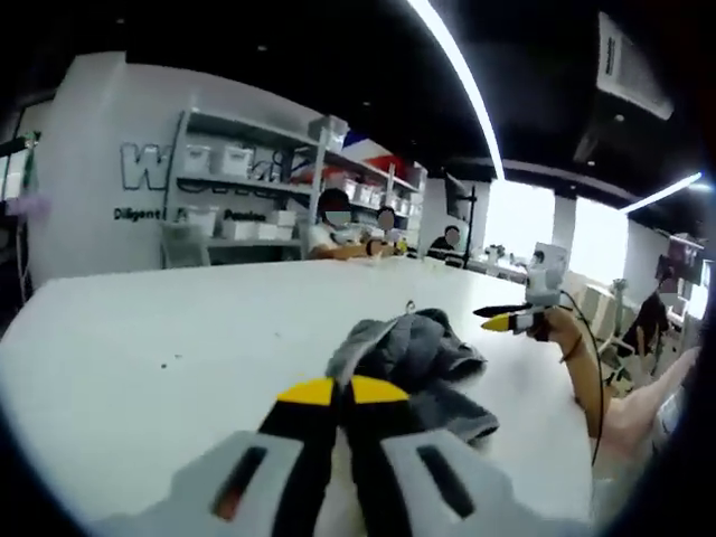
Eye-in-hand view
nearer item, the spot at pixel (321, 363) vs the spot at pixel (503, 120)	spot at pixel (321, 363)
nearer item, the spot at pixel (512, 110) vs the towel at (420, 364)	towel at (420, 364)
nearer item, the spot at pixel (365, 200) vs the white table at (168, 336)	white table at (168, 336)
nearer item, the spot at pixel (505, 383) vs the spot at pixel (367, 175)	spot at pixel (505, 383)
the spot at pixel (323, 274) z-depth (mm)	969
